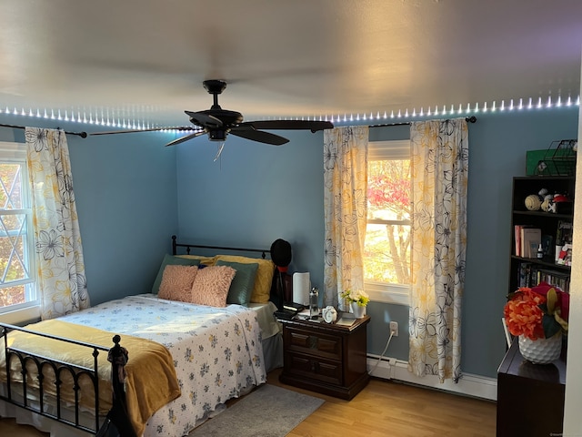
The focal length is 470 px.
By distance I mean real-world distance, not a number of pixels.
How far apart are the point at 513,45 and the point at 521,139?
1.82 metres

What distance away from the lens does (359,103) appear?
3250 mm

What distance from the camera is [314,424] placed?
3395 mm

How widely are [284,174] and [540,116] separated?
2.19m

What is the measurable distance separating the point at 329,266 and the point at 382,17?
2855mm

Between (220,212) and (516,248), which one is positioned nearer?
(516,248)

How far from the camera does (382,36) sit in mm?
1759

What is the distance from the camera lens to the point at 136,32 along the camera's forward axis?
68.2 inches

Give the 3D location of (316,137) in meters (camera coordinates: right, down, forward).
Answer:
(0.24, -0.74, 4.29)

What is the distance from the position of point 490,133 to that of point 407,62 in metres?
1.74

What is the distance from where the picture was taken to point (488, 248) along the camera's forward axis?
3641 mm

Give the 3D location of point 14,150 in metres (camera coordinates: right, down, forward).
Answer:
(-2.18, -0.53, 3.70)

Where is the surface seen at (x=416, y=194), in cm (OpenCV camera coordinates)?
(101, -20, 381)

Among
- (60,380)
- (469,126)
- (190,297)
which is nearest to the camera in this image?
(60,380)

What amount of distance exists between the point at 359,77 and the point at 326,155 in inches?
66.5

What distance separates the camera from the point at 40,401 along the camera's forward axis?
3.02 meters

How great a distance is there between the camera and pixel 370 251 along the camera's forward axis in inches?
165

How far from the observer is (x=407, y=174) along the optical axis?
3988 millimetres

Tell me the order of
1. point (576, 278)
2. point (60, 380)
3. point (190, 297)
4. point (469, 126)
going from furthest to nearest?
point (190, 297) > point (469, 126) > point (60, 380) > point (576, 278)

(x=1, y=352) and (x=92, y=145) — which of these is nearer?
(x=1, y=352)

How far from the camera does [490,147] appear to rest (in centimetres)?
359

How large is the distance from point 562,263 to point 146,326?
2893 millimetres

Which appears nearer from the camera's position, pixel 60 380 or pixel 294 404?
pixel 60 380
